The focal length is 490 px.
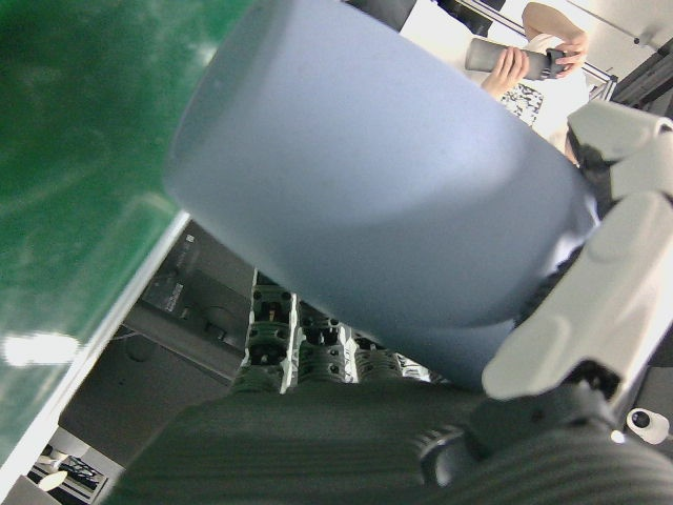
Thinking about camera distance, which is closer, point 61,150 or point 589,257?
point 589,257

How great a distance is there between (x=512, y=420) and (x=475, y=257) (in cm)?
3.3

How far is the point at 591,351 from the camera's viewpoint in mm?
72

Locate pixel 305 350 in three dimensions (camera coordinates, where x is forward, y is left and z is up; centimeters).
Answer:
(18.1, 1.2, -3.5)

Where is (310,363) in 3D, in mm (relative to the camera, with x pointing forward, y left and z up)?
(178, 10, -39)

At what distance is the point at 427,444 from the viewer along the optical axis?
7.8 centimetres

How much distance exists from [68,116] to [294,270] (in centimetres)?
8.1

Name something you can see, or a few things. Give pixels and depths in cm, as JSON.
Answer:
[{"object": "cup", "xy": [358, 199], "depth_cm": 9.3}]

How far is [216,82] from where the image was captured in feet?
0.326

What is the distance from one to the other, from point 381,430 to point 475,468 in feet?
0.060

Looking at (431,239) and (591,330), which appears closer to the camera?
(591,330)

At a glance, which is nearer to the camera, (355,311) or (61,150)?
(355,311)

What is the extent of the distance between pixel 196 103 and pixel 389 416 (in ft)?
0.246

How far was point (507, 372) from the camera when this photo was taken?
3.08 inches

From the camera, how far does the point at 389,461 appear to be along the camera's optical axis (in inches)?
2.94

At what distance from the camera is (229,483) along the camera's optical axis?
0.073 m

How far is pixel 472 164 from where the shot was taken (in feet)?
0.309

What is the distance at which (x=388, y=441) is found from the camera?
7.8 cm
